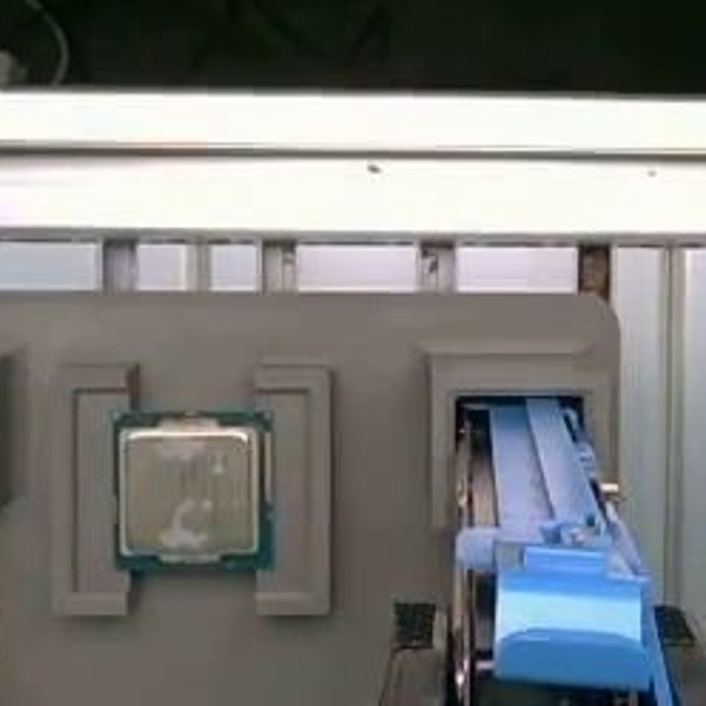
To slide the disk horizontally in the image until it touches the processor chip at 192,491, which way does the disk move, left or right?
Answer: left
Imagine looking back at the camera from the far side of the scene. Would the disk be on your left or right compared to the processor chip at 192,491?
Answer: left
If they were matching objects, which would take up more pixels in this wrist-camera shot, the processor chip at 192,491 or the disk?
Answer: the disk
